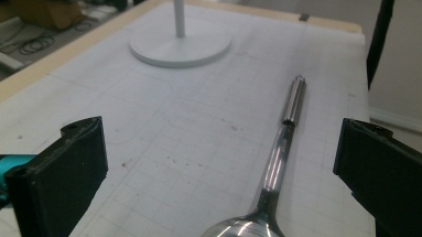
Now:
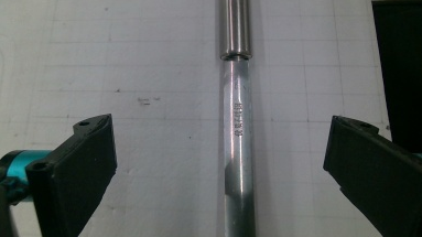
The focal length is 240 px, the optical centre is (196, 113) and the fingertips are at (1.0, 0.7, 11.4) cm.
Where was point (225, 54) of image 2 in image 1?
[284, 119]
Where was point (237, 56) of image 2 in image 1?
[289, 123]
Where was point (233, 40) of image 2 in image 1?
[290, 113]
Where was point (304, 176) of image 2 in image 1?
[314, 189]
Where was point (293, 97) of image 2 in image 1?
[316, 152]
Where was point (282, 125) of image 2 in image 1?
[307, 162]
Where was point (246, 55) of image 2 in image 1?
[294, 124]
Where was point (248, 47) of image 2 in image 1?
[297, 120]
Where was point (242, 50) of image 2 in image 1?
[294, 120]
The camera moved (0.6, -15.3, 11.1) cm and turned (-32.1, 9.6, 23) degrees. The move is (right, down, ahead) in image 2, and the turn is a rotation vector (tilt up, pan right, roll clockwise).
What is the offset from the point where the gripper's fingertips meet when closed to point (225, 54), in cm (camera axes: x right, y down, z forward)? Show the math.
In image 1: (284, 119)
Lens distortion: small
With the camera's turn undone = (284, 119) rotated by (32.1, -9.6, -23) degrees = (218, -57)
Shift in y = -57 - 54 = -111 px
Pixels from centre = -57 - 113 = -170 px
Depth = (focal length * move down - pixels from centre * move ahead) / shift = (240 * (-15.3) - (-170) * 11.1) / (-111) = (-3672 - (-1887)) / (-111) = -1785 / (-111) = 16.1 cm
Right of the camera = (x - centre x) * depth / focal length = (225 - 196) * 16.1 / 240 = 1.9 cm
Down from the camera = (y - centre y) * depth / focal length = (54 - 113) * 16.1 / 240 = -4.0 cm
From the fingertips = (right, down, depth) - fingertips = (1.9, -4.0, 16.1) - (1.0, 0.7, 11.4) = (0.9, -4.7, 4.7) cm
Would closing now pinch that exact spot? no
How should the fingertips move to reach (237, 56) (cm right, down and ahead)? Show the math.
In image 1: (289, 123)
Lens distortion: small
With the camera's turn undone = (289, 123) rotated by (32.1, -9.6, -23) degrees = (225, -54)
Shift in y = -54 - 56 = -110 px
Pixels from centre = -54 - 113 = -167 px
Depth = (focal length * move down - pixels from centre * move ahead) / shift = (240 * (-15.3) - (-167) * 11.1) / (-110) = (-3672 - (-1853.7)) / (-110) = -1818.3 / (-110) = 16.5 cm
Right of the camera = (x - centre x) * depth / focal length = (237 - 196) * 16.5 / 240 = 2.8 cm
Down from the camera = (y - centre y) * depth / focal length = (56 - 113) * 16.5 / 240 = -3.9 cm
From the fingertips = (right, down, depth) - fingertips = (2.8, -3.9, 16.5) - (1.0, 0.7, 11.4) = (1.8, -4.6, 5.1) cm
Would closing now pinch that exact spot? no
